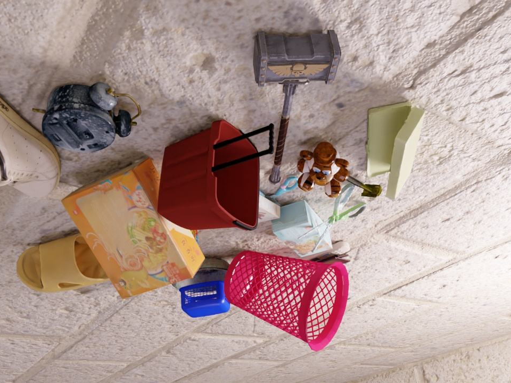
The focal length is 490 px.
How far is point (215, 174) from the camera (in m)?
0.636
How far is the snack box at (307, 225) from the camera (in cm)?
99.3
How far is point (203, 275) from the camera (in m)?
1.138
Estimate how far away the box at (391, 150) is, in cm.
78.4
